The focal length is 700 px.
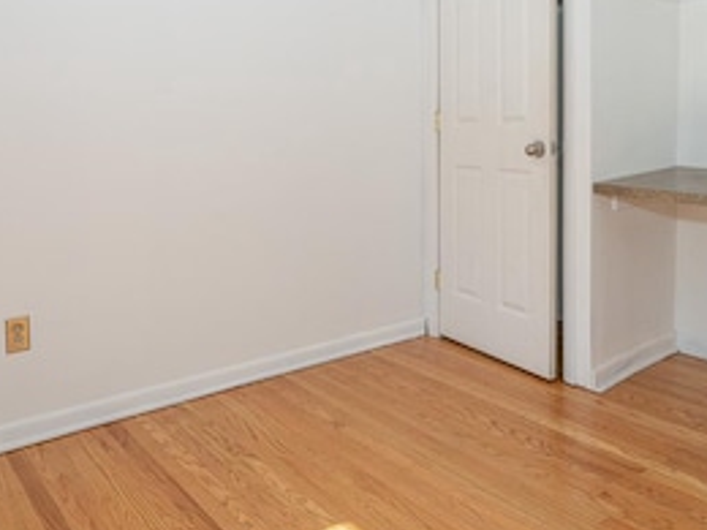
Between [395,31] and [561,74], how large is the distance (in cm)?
86

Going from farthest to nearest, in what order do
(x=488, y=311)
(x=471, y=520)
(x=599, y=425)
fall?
(x=488, y=311)
(x=599, y=425)
(x=471, y=520)

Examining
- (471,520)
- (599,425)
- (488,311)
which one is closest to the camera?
(471,520)

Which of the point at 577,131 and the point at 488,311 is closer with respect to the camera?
the point at 577,131

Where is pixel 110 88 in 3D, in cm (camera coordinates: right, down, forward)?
(-89, -66, 254)

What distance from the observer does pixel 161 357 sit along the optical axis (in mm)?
2872

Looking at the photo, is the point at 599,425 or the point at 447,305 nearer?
the point at 599,425

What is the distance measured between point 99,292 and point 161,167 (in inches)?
20.1

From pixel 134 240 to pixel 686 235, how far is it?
8.03 feet

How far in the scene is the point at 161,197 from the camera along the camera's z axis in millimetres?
2738

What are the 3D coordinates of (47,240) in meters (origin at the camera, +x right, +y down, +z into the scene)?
(-1.07, -0.11, 2.53)

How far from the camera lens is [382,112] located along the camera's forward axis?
10.9 feet

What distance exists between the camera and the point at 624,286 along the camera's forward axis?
3041mm

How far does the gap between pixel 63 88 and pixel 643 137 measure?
92.9 inches

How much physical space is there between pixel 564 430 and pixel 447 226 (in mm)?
1181

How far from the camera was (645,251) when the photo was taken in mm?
3132

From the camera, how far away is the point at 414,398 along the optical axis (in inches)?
117

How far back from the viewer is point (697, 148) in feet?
10.4

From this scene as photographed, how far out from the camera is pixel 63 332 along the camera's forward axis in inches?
103

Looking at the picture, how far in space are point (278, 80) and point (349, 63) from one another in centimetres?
39

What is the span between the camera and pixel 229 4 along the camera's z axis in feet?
9.02

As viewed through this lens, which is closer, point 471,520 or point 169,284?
point 471,520

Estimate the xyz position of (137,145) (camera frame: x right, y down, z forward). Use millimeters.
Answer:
(-814, -469, 2640)
